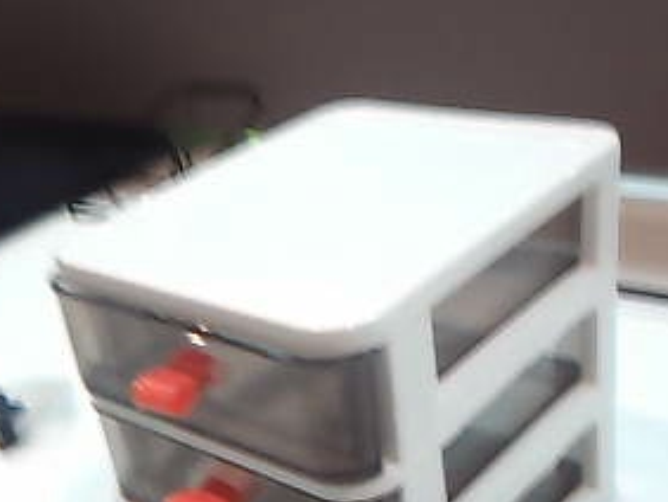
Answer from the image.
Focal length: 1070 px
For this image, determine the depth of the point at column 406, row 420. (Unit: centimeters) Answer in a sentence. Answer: From where the picture was taken, the point at column 406, row 420 is about 29.7 centimeters away.
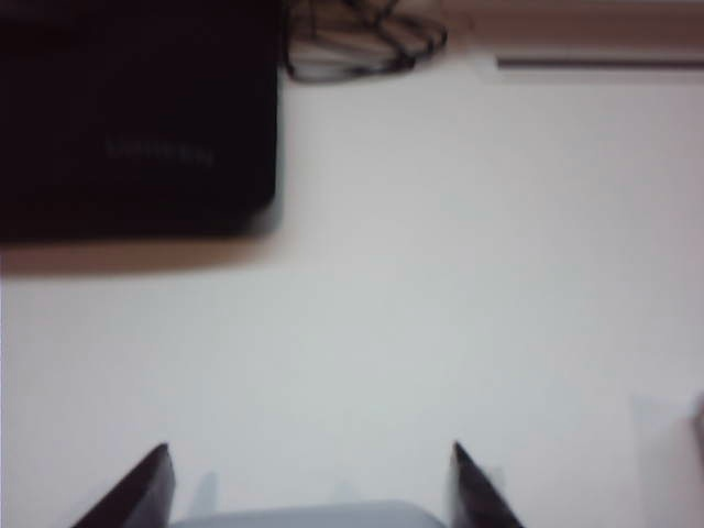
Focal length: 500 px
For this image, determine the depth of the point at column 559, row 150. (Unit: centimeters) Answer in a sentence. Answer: From where the picture was taken, the point at column 559, row 150 is about 24.2 centimeters away.
